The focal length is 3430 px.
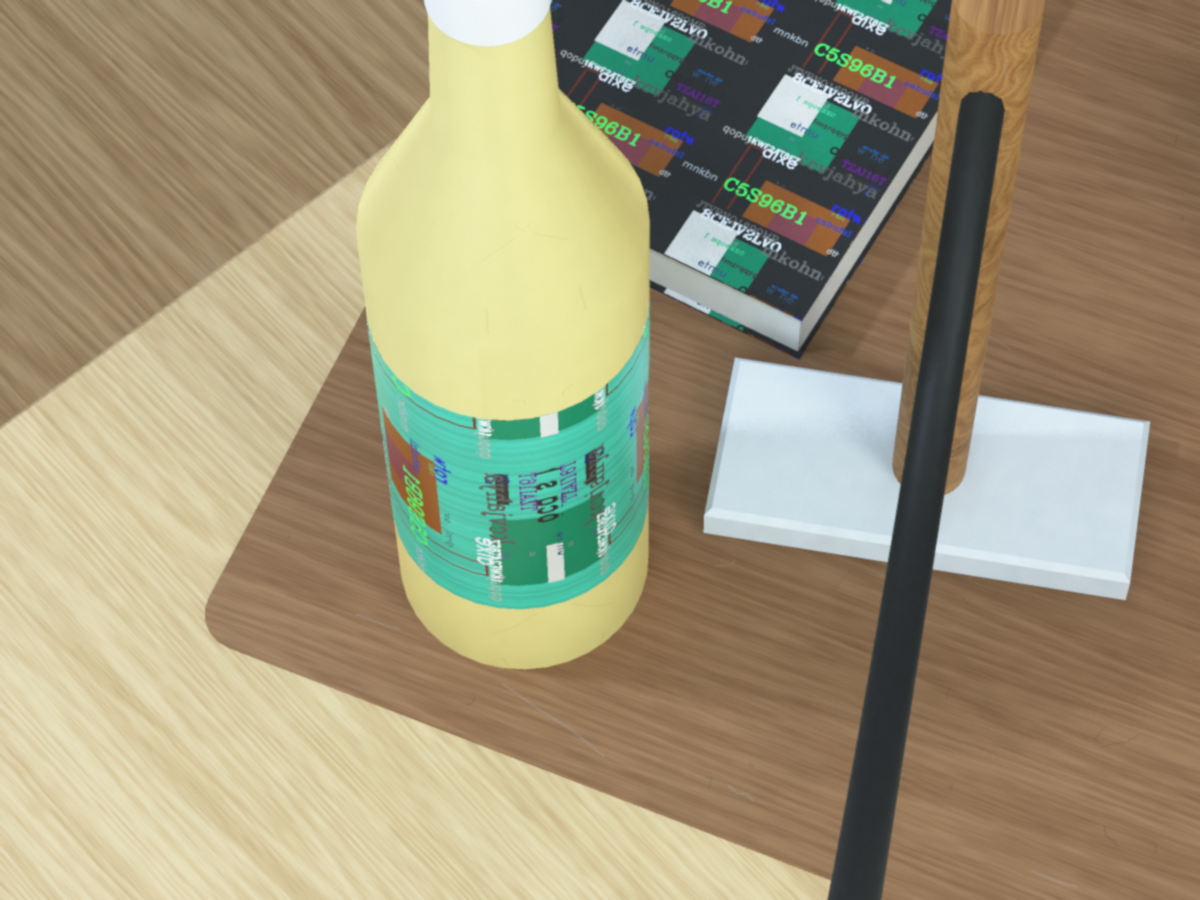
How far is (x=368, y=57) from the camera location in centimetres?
203.4

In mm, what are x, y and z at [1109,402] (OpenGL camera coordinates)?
(160, 15, -1075)

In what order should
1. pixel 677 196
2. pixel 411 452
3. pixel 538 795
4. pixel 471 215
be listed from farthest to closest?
1. pixel 677 196
2. pixel 538 795
3. pixel 411 452
4. pixel 471 215

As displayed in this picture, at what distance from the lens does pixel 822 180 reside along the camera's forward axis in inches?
42.84

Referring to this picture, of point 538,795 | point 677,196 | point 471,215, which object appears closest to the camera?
point 471,215

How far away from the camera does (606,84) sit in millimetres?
1107

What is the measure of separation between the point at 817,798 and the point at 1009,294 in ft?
0.612

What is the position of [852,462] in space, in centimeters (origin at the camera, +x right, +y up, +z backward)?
(7.7, -0.4, -104.8)

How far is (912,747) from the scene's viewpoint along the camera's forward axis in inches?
40.06

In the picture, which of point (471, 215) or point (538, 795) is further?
point (538, 795)

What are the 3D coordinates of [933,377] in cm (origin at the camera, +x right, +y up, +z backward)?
(8.6, 1.9, -88.8)

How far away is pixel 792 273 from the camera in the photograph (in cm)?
107.1

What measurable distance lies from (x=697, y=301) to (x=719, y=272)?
23mm

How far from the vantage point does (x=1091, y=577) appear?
3.380ft

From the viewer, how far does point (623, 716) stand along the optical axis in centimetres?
102.3

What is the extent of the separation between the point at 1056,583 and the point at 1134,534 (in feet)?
0.091

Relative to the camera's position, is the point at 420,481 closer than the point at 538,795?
Yes

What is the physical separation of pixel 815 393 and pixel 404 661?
15.2cm

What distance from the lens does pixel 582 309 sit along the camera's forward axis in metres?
0.869

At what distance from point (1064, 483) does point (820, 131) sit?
14.3cm

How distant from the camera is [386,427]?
950 mm

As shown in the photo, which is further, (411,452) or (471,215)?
(411,452)

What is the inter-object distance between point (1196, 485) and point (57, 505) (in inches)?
13.87
